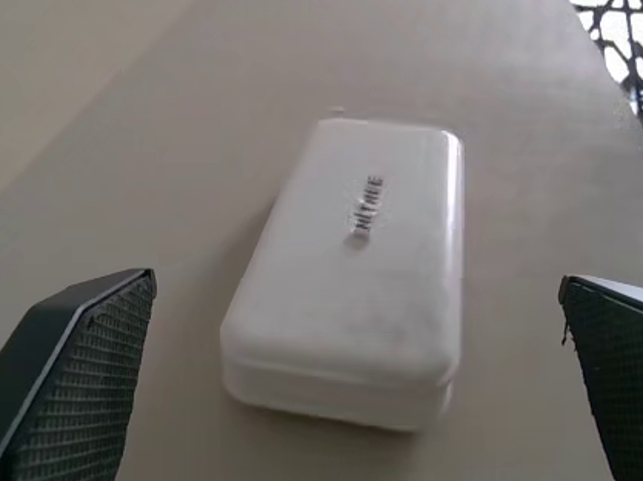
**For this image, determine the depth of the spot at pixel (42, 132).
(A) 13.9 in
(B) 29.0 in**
A

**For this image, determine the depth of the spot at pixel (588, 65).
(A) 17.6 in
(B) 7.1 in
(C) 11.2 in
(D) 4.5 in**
A

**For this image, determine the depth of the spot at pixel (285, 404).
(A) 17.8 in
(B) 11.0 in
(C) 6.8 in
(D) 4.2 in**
C

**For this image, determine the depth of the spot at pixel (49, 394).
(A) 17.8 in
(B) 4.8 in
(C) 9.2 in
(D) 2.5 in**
D

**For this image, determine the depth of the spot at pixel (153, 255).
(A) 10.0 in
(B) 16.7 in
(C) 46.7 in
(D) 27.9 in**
A

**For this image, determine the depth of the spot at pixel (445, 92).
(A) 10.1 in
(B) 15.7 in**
B

